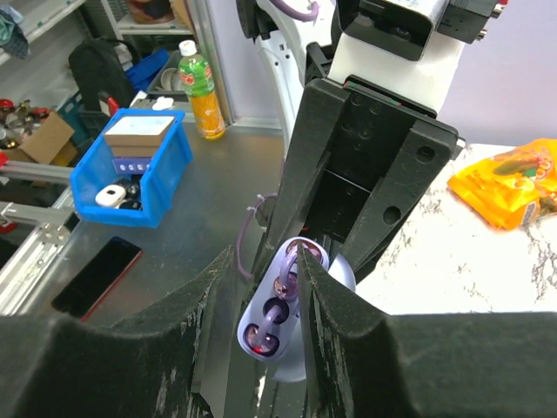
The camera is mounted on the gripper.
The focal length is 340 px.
1. From where this photo was taken, how far away is the spot at pixel <111, 86>? Answer in a sentence.
The spot at pixel <111, 86> sits about 192.3 cm away.
2. From where this photo was taken, how far away is the spot at pixel <447, 149>? Answer in a sentence.
The spot at pixel <447, 149> sits about 15.0 cm away.
3. From where this photo was taken, how far away is the spot at pixel <19, 326>? Answer in a sentence.
The spot at pixel <19, 326> sits about 3.4 cm away.
4. From where this photo was taken, how far away is the spot at pixel <243, 203>? Answer in a sentence.
The spot at pixel <243, 203> sits about 68.7 cm away.
5. From where this photo was taken, how far away is the spot at pixel <117, 84>? Answer in a sentence.
The spot at pixel <117, 84> sits about 191.4 cm away.
